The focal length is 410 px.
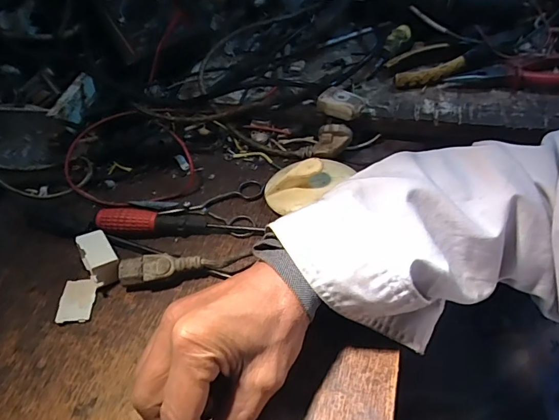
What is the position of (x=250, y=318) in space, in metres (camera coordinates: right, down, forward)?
(-0.017, 0.064, 0.240)

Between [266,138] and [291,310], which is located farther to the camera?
[266,138]

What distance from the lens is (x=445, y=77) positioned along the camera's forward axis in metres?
0.453

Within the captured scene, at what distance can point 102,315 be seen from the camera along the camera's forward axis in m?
0.331

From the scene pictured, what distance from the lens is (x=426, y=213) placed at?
0.970 ft

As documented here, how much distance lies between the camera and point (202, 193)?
415 mm

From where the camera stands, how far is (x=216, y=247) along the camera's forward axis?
37.1 cm

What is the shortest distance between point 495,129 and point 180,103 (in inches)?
13.23

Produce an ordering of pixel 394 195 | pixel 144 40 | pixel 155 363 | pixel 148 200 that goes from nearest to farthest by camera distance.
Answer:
pixel 155 363
pixel 394 195
pixel 148 200
pixel 144 40

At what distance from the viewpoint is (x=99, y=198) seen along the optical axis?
0.413 m

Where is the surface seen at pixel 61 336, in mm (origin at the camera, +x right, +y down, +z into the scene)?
(-171, 99, 321)

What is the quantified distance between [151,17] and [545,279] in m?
0.504

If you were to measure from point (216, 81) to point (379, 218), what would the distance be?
1.040 feet

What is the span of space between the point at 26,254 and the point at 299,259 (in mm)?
271

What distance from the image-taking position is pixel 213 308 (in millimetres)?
238

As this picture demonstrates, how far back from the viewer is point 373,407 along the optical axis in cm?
27.6

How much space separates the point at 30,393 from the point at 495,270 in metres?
0.354

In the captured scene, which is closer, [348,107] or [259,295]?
[259,295]

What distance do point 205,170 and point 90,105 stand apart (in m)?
0.177

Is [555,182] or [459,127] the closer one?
[555,182]

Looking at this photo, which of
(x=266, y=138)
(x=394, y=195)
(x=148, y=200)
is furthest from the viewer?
(x=266, y=138)

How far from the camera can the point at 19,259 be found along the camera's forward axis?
37.4 centimetres

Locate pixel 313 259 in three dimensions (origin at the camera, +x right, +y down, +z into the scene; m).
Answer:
(0.022, 0.032, 0.264)
